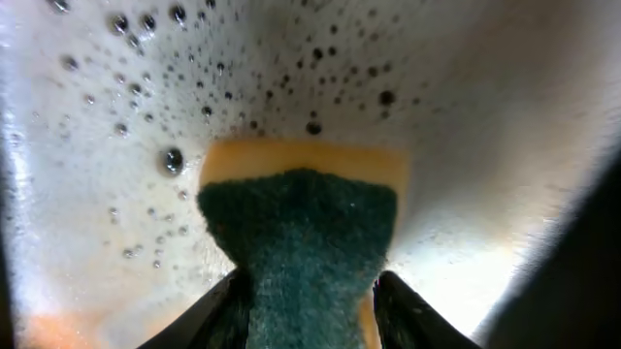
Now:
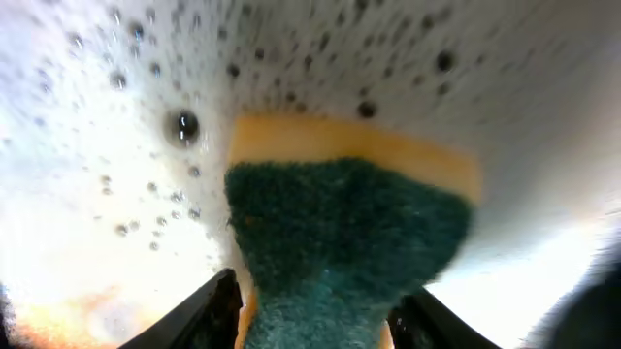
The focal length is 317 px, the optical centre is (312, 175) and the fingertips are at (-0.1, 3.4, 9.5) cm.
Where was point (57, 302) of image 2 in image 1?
[66, 317]
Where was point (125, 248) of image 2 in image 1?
[130, 267]
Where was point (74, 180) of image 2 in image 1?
[87, 213]
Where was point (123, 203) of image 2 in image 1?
[128, 229]
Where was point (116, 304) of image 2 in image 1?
[124, 317]
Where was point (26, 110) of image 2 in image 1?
[49, 155]
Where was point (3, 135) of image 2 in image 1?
[29, 175]
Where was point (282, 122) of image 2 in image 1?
[245, 145]
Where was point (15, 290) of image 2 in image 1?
[29, 305]
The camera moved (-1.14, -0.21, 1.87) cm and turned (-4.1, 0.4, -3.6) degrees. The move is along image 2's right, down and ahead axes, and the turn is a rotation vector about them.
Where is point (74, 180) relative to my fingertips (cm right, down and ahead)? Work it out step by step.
Match in image 1: (87, 213)
Lens distortion: small
Corrected for the turn = (87, 213) rotated by (4.1, -0.4, 3.6) degrees = (83, 176)
Parallax in x = 83 − 74 = 9 px, too small to triangulate
Depth ≈ 8.8 cm
Right of the camera ≈ -6.8 cm
Down from the camera ≈ 0.2 cm
Offset = (right, down, depth) − fingertips = (-6.8, 0.2, 8.8) − (-0.1, 3.4, 9.5) = (-6.7, -3.2, -0.7) cm
Between the fingers? no
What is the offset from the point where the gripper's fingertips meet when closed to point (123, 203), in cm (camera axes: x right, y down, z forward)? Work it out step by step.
Match in image 1: (128, 229)
Lens distortion: small, but the point shifts too little to triangulate reliably
Depth ≈ 9.1 cm
Right of the camera = (x − centre x) × depth / focal length = (123 − 312) × 9.1 / 317 = -5.4 cm
Down from the camera = (y − centre y) × depth / focal length = (203 − 175) × 9.1 / 317 = 0.8 cm
Offset = (right, down, depth) − fingertips = (-5.4, 0.8, 9.1) − (-0.1, 3.4, 9.5) = (-5.3, -2.6, -0.4) cm
Between the fingers? no
